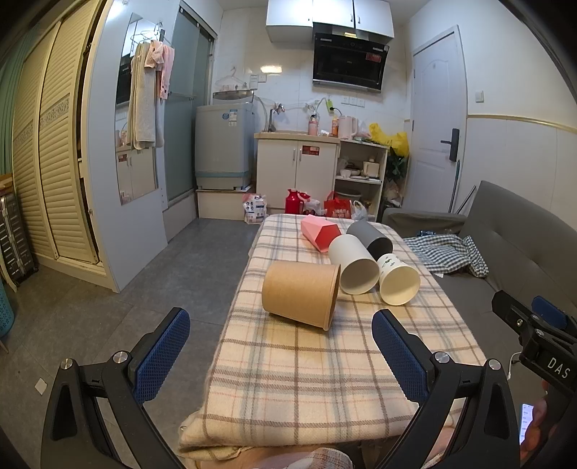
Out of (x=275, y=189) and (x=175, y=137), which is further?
(x=275, y=189)

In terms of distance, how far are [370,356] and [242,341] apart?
6.47 inches

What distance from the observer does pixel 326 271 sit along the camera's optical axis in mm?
263

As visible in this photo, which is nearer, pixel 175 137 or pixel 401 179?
pixel 175 137

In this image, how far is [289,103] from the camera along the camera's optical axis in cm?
196.4

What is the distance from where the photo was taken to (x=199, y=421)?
16.1cm

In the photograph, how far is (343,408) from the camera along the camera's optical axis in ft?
0.585

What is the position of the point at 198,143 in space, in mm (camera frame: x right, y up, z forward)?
(-737, 934, 1753)

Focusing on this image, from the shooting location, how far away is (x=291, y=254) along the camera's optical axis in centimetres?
46.5

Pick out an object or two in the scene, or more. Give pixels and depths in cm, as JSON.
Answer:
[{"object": "plaid-covered table", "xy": [307, 378], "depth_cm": 21.6}]

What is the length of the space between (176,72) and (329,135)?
1444mm

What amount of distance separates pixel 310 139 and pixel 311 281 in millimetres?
1819

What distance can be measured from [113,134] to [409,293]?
4.430 feet

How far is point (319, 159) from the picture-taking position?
1.847 meters

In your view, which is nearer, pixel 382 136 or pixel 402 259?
pixel 402 259

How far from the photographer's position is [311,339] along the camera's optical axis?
27.0 centimetres

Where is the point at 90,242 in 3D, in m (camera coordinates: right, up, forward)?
(-1.137, 0.029, 0.970)

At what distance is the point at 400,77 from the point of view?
163.7 cm
